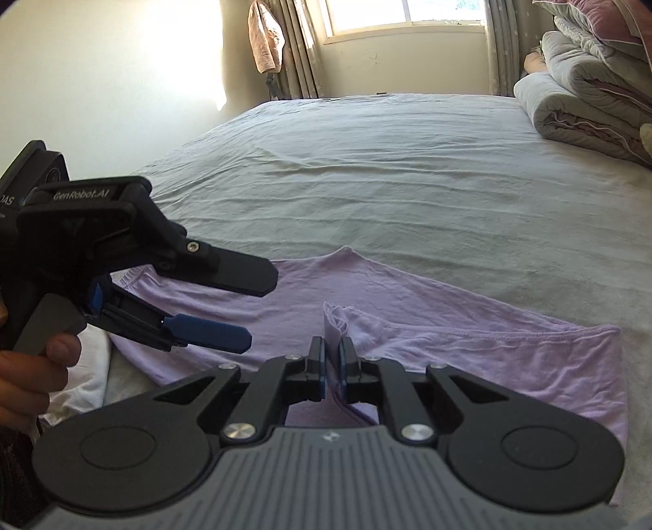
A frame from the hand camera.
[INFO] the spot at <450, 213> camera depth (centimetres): 34.9
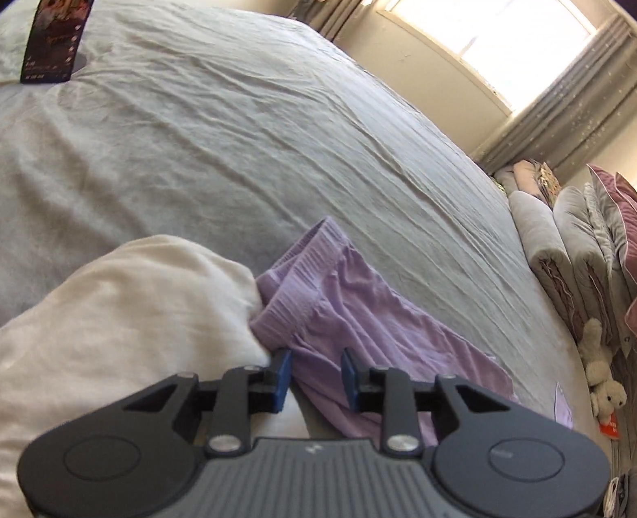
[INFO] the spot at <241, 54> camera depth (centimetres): 48.6
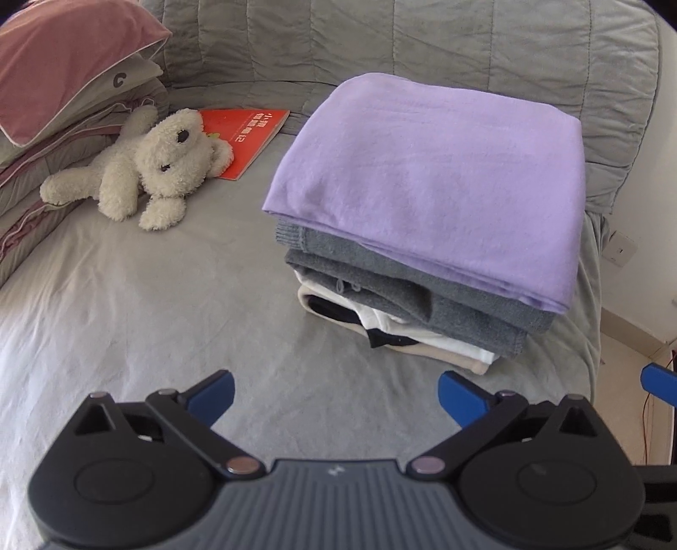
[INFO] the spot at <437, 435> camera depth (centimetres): 23.4
